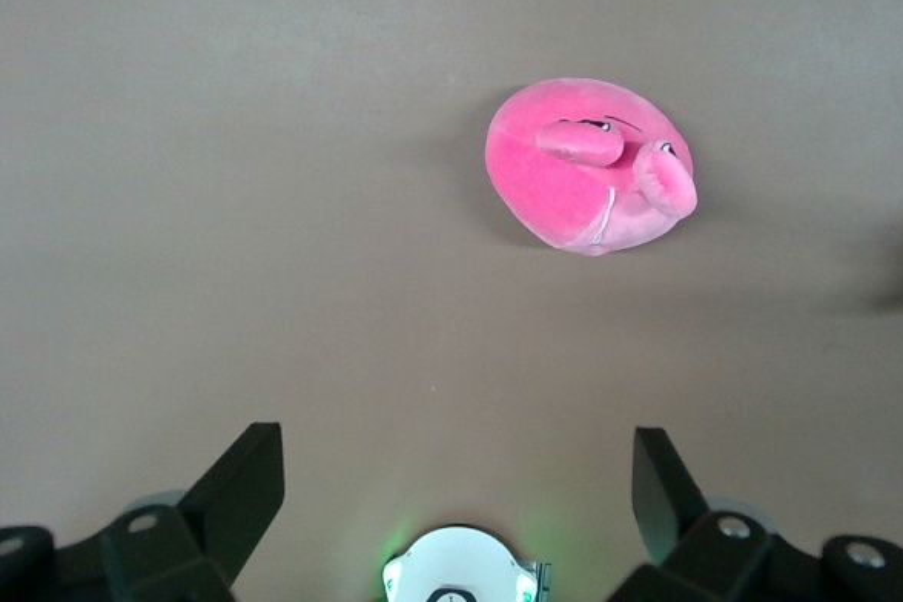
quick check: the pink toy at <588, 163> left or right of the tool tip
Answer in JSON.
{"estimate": "right"}
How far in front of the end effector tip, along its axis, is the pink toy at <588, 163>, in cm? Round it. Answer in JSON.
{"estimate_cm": 28}
